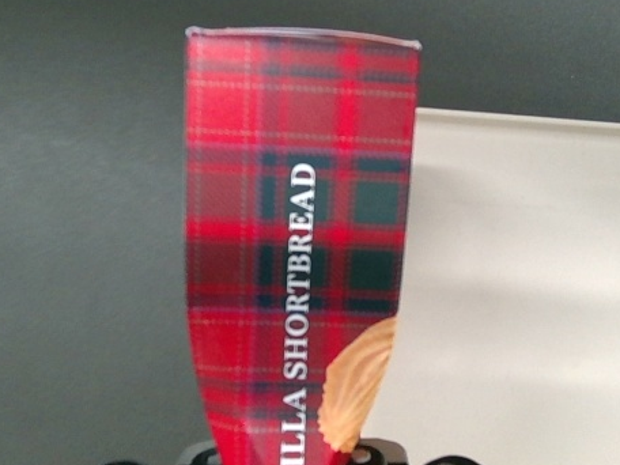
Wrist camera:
What depth does the camera see the red cookie box at pixel (x=298, y=276) at, in centimeters? Number only. 9.8
what depth is point (x=332, y=144) at
[centimeters] Number only. 9.5
Which of point (x=230, y=118) and point (x=72, y=404) is at the front, depth-wise? point (x=230, y=118)
Is point (x=365, y=253) farther from the camera than point (x=10, y=290)? Yes or no? No
Is point (x=366, y=0) nearer than 20 centimetres to the camera or not? Yes or no? No
